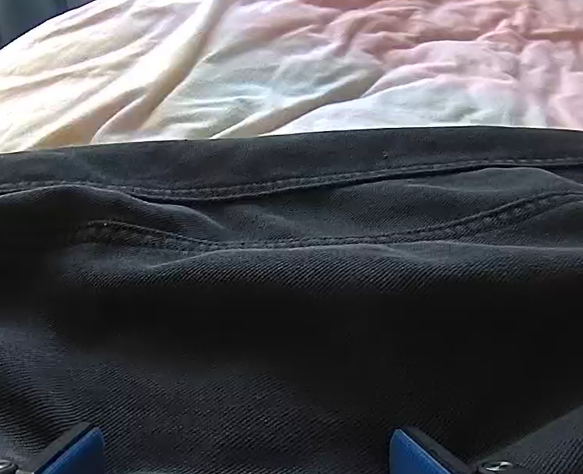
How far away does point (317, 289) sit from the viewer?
0.17 m

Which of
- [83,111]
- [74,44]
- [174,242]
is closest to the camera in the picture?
[174,242]

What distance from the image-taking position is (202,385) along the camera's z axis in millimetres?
168

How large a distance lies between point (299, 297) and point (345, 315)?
15mm

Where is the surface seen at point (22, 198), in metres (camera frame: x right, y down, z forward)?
(-0.106, -0.017, 0.217)

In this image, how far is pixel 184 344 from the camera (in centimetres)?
17.6

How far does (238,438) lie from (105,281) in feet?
0.23

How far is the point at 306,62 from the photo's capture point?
40.4 cm

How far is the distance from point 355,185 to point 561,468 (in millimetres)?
153

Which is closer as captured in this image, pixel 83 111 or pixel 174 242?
pixel 174 242

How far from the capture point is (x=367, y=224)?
0.24 meters

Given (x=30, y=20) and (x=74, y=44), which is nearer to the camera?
(x=74, y=44)

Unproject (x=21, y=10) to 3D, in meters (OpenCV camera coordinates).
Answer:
(-0.816, -0.724, 1.595)

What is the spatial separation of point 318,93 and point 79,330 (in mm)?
244

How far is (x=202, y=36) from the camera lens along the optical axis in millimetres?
431

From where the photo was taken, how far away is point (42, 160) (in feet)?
0.86

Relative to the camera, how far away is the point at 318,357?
0.559 ft

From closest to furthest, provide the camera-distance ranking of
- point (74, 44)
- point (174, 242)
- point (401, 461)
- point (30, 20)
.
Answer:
point (401, 461) → point (174, 242) → point (74, 44) → point (30, 20)

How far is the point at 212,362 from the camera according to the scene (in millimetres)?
173

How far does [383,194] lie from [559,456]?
0.14 meters

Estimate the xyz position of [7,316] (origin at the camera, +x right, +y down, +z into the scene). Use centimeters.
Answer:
(-10.5, 2.8, 19.8)

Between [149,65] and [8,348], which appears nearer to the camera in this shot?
[8,348]
